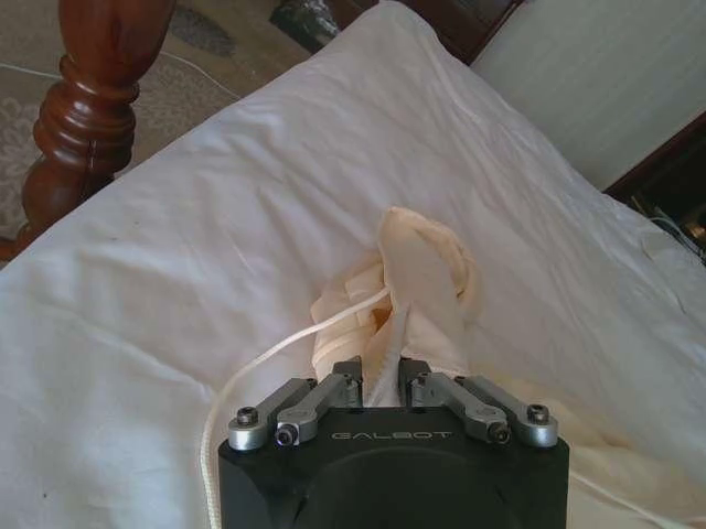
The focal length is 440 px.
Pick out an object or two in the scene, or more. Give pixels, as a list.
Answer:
- clothes (425, 265)

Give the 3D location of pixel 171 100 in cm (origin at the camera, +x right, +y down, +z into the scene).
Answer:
(-61.7, -56.9, 144.6)

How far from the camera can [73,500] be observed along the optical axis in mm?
169

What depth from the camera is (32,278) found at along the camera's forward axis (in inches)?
8.63

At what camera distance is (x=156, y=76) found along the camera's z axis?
1.473 meters

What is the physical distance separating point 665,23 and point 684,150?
0.870 m

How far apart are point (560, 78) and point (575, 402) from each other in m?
3.279

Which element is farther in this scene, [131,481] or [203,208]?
[203,208]

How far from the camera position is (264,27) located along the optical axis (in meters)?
2.339

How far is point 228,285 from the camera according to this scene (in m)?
0.276

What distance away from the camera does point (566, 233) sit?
83.8cm

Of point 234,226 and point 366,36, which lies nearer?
point 234,226

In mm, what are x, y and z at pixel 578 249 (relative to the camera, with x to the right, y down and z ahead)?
(422, -40, 820)

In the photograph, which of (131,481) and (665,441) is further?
(665,441)

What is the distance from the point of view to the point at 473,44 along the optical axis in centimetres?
263.2

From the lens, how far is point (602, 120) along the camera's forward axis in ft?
10.523

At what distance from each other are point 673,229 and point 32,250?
2551mm

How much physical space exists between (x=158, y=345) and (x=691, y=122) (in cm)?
394.7
